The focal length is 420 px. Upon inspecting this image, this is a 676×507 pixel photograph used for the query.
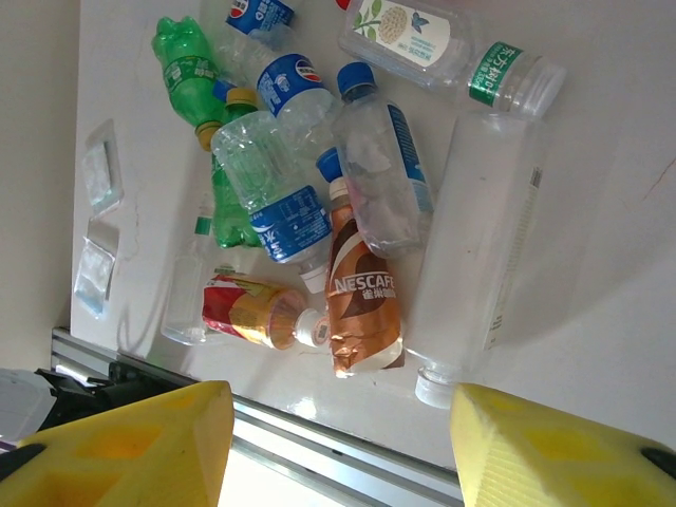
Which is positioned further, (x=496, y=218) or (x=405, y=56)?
(x=405, y=56)

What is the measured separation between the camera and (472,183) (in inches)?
10.51

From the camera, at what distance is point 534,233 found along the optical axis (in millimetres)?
296

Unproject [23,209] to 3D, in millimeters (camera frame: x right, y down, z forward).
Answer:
(-526, -74, 691)

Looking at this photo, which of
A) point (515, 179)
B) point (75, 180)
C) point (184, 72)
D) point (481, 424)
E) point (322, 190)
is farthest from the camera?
point (75, 180)

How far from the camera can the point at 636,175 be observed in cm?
26.2

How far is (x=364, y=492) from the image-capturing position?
1.237ft

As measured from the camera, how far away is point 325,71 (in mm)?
401

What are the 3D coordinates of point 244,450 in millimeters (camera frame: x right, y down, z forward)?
(-103, 223, 467)

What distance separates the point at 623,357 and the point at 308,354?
10.27 inches

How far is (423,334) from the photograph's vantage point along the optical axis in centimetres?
28.6

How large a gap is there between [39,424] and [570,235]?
1.694 feet

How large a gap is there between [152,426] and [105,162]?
66.9 centimetres

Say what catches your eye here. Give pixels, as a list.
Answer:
- blue-labelled bottle (259,13)

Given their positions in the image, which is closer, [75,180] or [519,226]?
[519,226]

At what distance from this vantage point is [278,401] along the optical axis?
436mm

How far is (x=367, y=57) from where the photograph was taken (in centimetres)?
31.7

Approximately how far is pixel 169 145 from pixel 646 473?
582 millimetres
